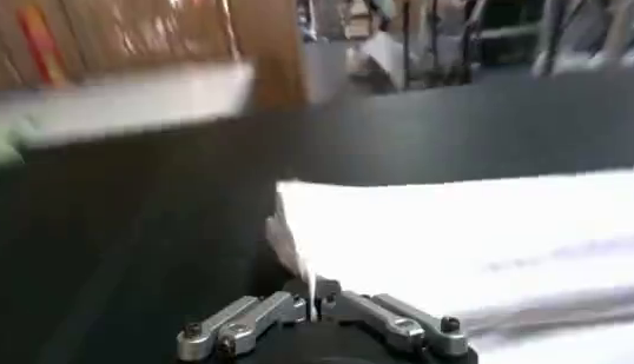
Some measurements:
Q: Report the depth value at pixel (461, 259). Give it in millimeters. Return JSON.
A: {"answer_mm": 251}
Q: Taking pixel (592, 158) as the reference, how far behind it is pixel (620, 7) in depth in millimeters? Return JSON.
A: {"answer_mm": 1216}
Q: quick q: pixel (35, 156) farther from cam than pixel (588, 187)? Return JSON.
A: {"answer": true}
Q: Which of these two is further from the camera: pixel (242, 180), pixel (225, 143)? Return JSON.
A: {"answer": "pixel (225, 143)"}
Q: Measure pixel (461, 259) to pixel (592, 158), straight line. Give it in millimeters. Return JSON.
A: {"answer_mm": 203}
